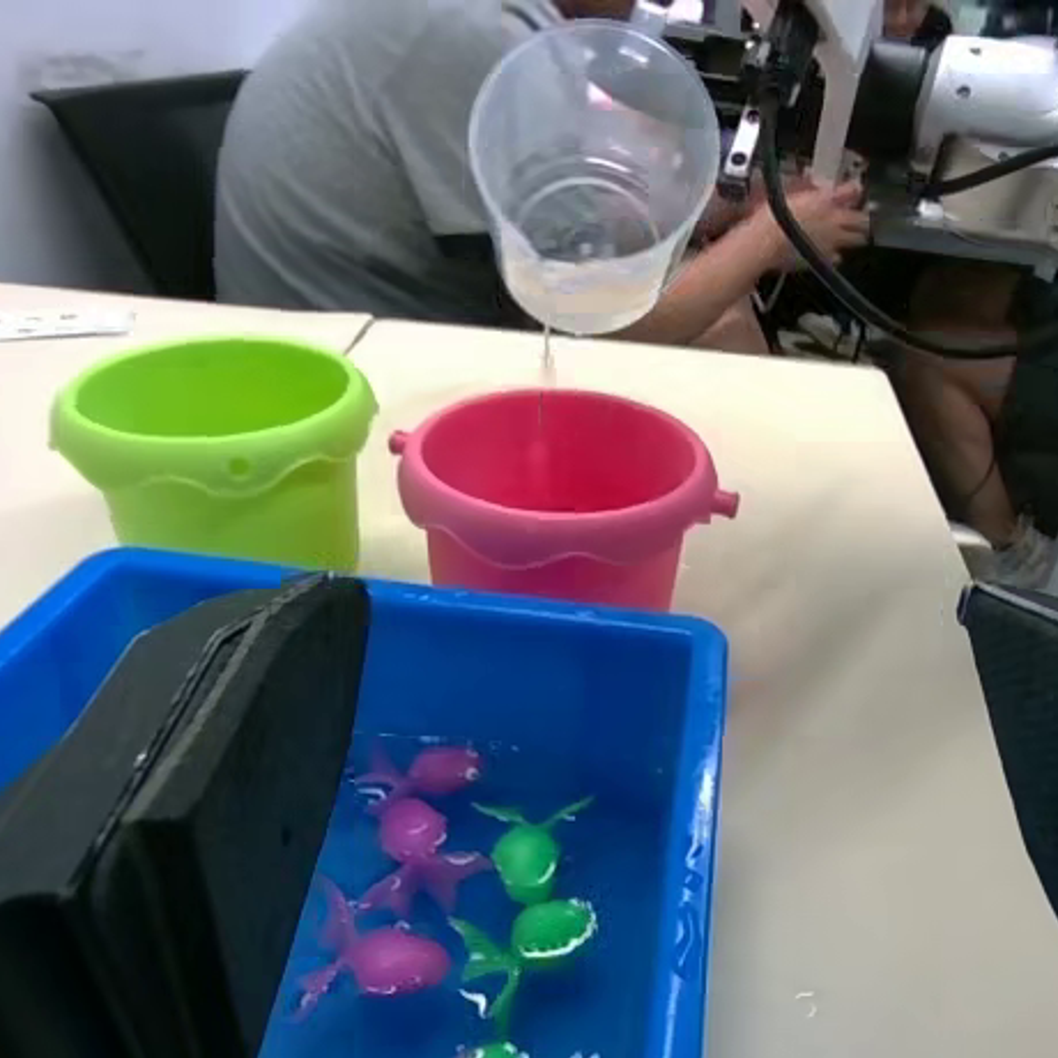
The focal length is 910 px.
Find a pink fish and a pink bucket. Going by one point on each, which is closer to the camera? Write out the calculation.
Pink fish: at (442, 771), depth ≈ 28.3 cm
Pink bucket: at (569, 495), depth ≈ 39.3 cm
Comparison: 28.3 < 39.3
Answer: pink fish
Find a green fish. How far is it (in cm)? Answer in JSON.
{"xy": [527, 852], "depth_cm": 25.2}
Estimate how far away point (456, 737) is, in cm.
29.0
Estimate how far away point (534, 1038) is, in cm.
22.4
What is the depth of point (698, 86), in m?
0.293
